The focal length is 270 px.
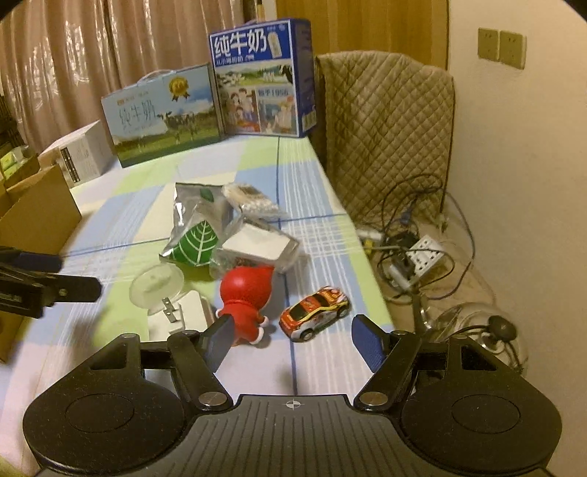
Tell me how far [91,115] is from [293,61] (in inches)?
59.63

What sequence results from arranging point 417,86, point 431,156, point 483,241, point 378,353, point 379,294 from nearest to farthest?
1. point 378,353
2. point 379,294
3. point 417,86
4. point 483,241
5. point 431,156

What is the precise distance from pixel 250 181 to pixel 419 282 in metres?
0.48

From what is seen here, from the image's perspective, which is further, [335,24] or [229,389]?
[335,24]

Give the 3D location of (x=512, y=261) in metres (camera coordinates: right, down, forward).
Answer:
(0.555, 0.022, 0.526)

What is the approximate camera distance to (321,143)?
2.215ft

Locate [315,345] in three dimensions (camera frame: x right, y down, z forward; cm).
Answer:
(1.9, 7.9, 22.3)

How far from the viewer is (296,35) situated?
16.40 inches

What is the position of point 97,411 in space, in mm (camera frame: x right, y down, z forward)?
(-45, 36, 42)

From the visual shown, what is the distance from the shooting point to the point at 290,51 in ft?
1.45

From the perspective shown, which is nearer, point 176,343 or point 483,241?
point 176,343

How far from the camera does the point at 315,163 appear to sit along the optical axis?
18.77 inches

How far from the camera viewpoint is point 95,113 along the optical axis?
118.7cm

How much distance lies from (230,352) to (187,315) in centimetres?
4.9

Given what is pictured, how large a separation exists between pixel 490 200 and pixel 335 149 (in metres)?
0.45

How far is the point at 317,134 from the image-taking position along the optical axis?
655mm

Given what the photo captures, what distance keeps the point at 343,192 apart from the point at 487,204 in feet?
1.37

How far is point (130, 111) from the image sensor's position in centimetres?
49.2

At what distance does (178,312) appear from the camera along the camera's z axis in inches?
8.65

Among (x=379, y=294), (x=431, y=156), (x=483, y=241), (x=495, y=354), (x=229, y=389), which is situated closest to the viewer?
(x=229, y=389)

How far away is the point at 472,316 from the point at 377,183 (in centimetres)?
49.2

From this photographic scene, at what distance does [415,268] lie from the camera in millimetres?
593

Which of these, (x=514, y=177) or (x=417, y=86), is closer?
(x=514, y=177)
